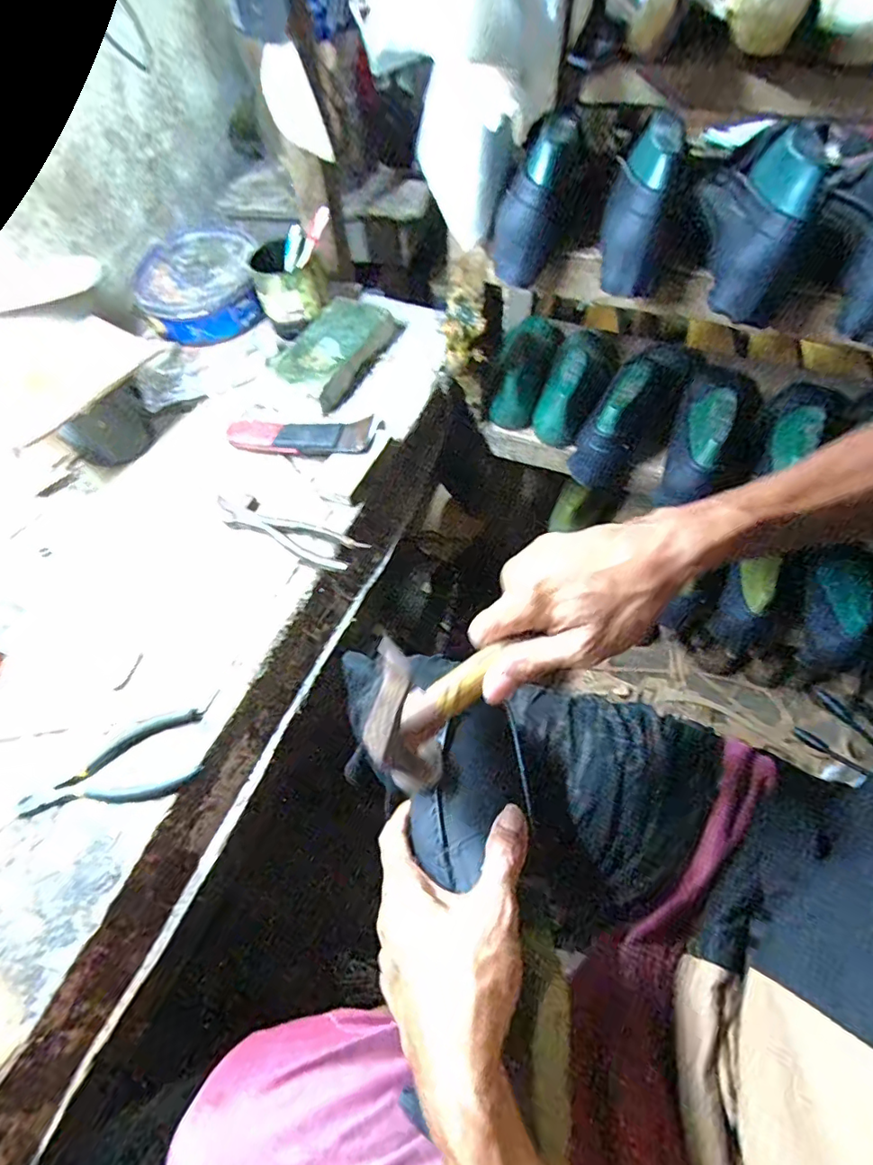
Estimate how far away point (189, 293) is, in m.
0.746
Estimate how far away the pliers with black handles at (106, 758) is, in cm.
44.6
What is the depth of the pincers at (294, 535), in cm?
56.6
